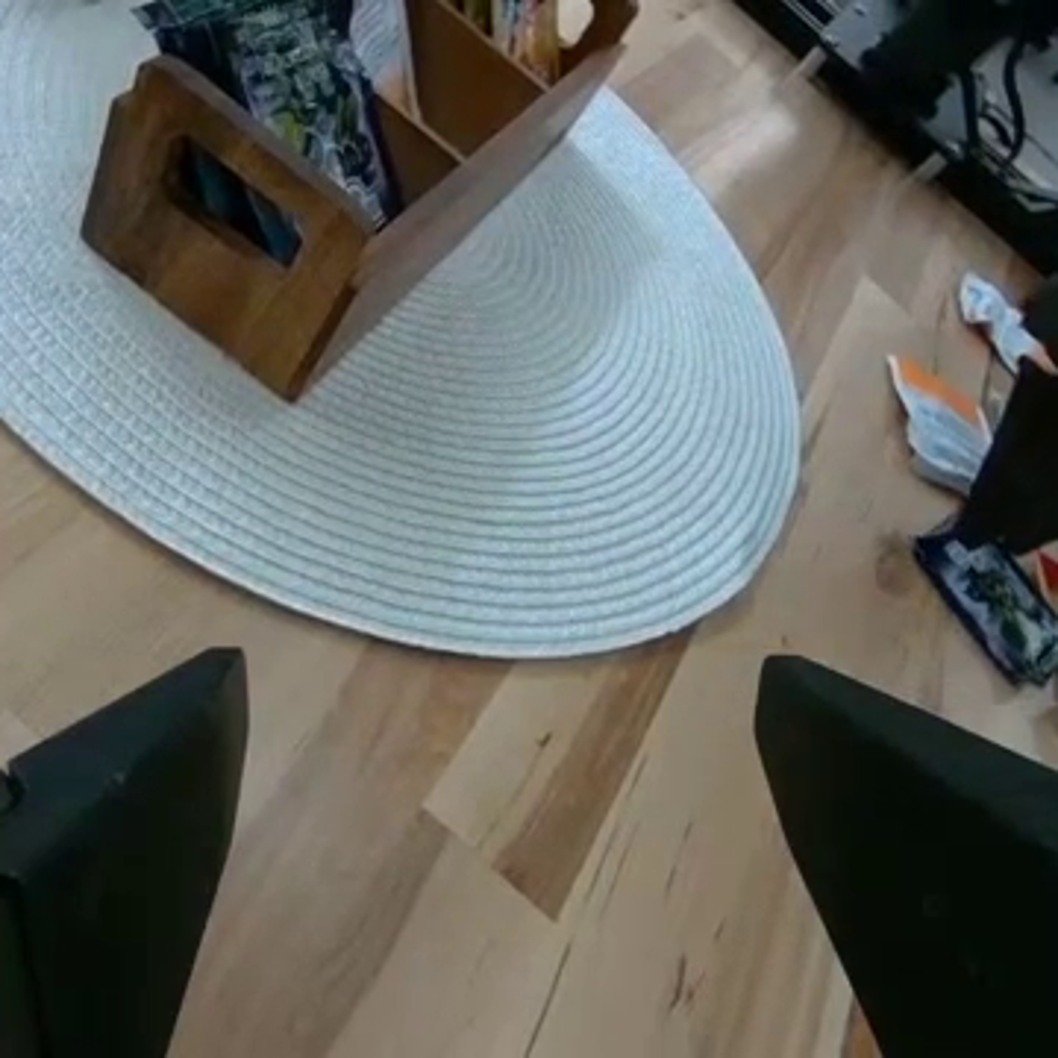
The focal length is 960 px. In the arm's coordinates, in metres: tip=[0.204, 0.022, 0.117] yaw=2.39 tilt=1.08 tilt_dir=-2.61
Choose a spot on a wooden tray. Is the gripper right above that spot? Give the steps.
Wooden tray: at (289, 312)
Going straight down, the gripper lands at: (207, 955)
Error right in the picture: about -0.011 m (measured in the arm's xy plane; from this camera angle, the point appears right of the landing spot)
Error up in the picture: about 0.160 m
Picture right, in the arm's axes = (cos(yaw), sin(yaw)) = (cos(2.39), sin(2.39)) = (-0.731, 0.683)
Picture up, in the arm's axes = (-sin(yaw), cos(yaw)) = (-0.683, -0.731)
Move = error right * picture right + error up * picture up = -0.011 * (-0.731, 0.683) + 0.160 * (-0.683, -0.731) = (-0.101, -0.124) m
Goal = tip + move = (0.204, 0.022) + (-0.101, -0.124) = (0.103, -0.102) m
Length of the move = sqrt((-0.101)^2 + (-0.124)^2) = 0.160 m
Lined up (within 0.02 m)? 0.160 >= 0.02, so no
